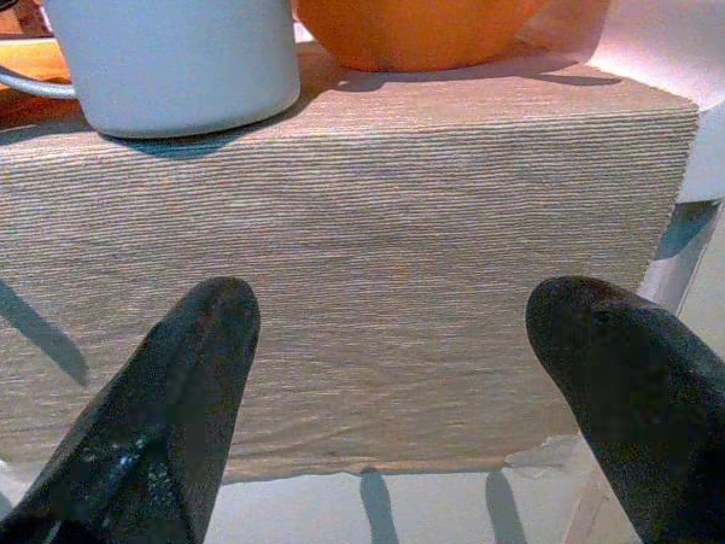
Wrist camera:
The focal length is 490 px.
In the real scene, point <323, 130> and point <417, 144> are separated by 0.030m, point to point.
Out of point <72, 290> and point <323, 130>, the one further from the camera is point <72, 290>.
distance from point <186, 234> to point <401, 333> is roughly 0.090m
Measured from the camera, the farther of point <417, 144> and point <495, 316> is point <495, 316>.
